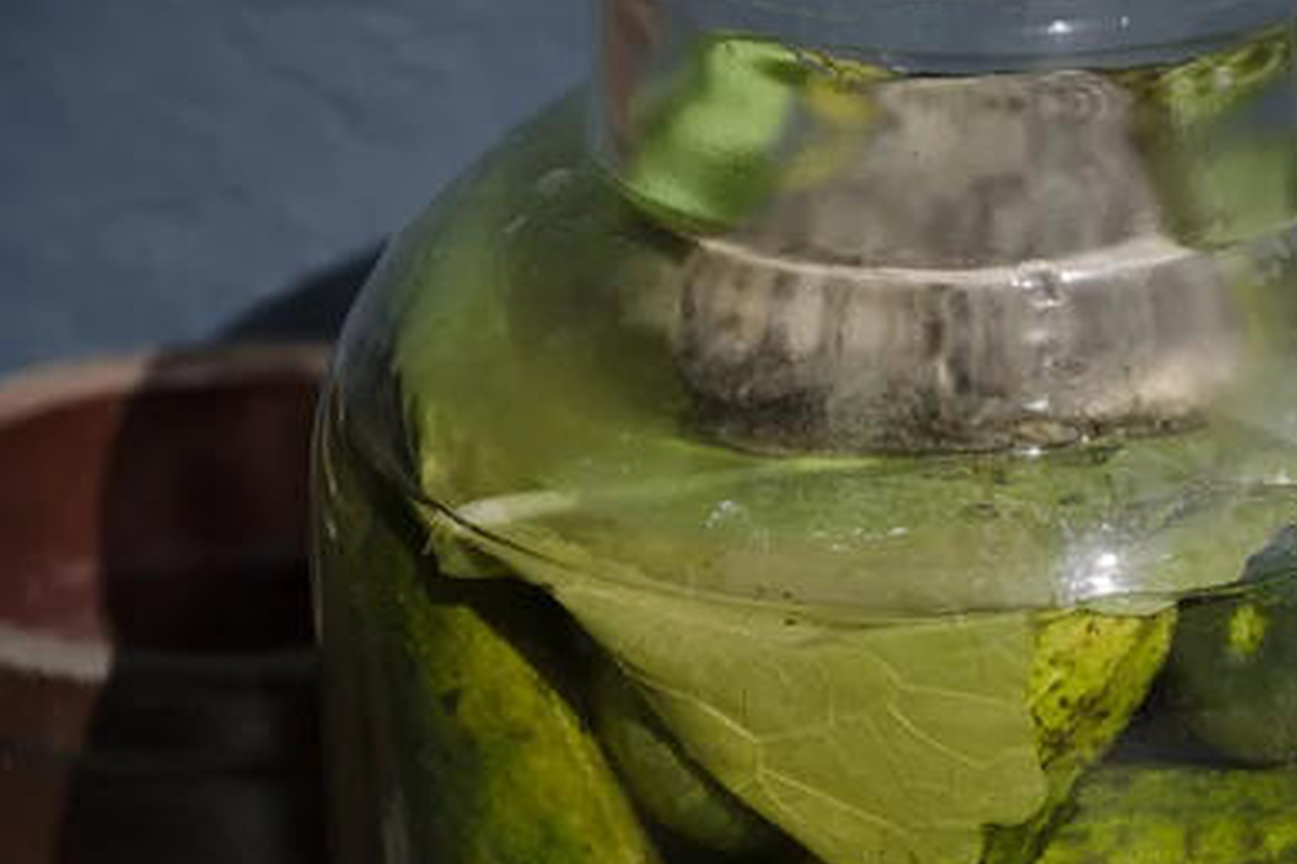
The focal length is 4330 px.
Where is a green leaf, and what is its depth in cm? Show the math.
Position in the image: (838, 721)
Edges: (522, 566), (1039, 795)
Span in the image = sqrt((1039 - 522)**2 + (795 - 566)**2) = 565 px
Physical span ~ 6.8 cm
Distance from the camera = focal length * physical span / span in the image = 4330 * 6.8 / 565 = 52.1 cm
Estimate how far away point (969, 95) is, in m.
0.53
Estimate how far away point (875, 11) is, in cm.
53.1
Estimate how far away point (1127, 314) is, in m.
0.53
